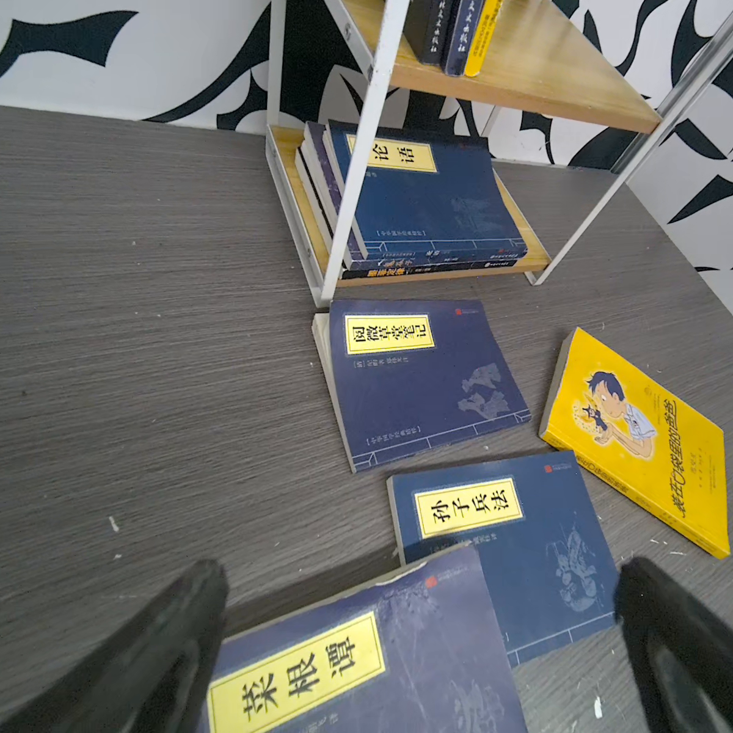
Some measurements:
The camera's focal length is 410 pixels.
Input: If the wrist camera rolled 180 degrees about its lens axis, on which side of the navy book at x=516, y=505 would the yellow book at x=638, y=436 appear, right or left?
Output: Left.
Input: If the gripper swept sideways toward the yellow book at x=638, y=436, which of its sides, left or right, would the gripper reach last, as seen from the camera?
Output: Right.
